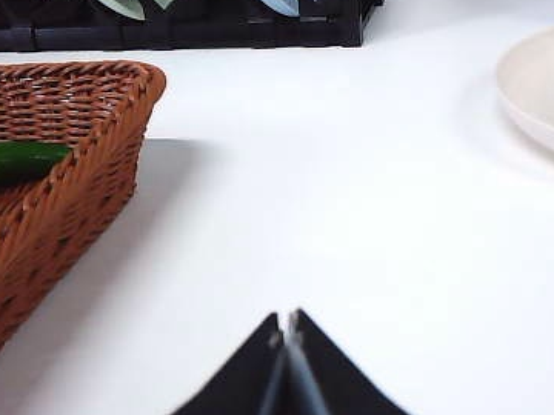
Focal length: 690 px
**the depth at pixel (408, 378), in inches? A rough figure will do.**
About 10 inches

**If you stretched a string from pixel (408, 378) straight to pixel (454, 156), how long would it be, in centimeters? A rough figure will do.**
About 17 centimeters

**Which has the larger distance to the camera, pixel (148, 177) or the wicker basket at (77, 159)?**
Pixel (148, 177)

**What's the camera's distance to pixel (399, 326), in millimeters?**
About 284 millimeters

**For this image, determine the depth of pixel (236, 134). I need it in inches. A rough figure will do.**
About 18 inches

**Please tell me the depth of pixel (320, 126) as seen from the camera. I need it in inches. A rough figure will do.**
About 18 inches

